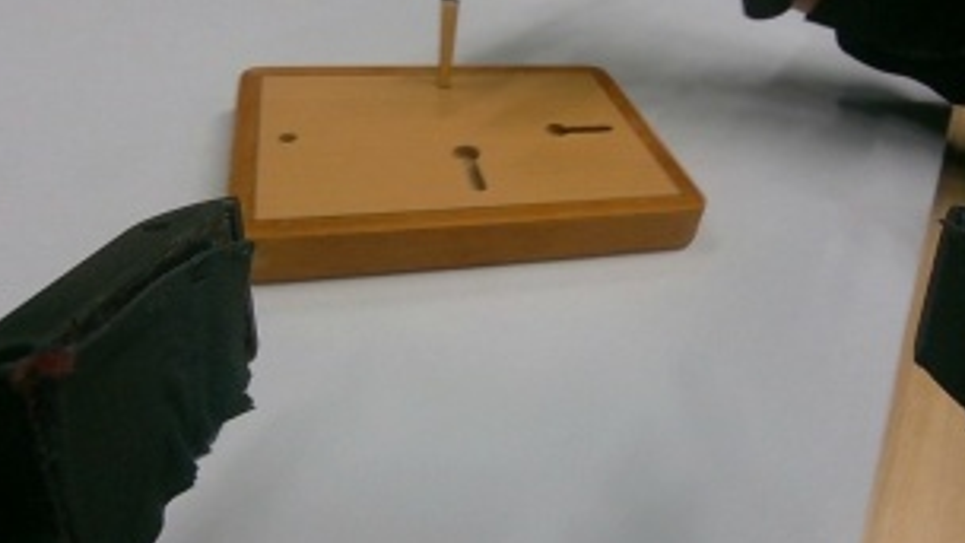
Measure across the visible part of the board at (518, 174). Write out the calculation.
Physical size ≈ 16.9 cm
Edge pixels: (230, 174), (684, 174)
Apparent size = 684 - 230 = 454 px
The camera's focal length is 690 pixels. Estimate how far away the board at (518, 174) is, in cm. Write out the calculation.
Depth = focal length · physical size / apparent size = 690 · 16.9 / 454 = 25.7 cm
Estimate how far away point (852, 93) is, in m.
0.412
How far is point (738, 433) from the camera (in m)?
0.201
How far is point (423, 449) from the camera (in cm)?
18.5
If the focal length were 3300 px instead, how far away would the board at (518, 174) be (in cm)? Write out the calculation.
Depth = focal length · physical size / apparent size = 3300 · 16.9 / 454 = 122.8 cm
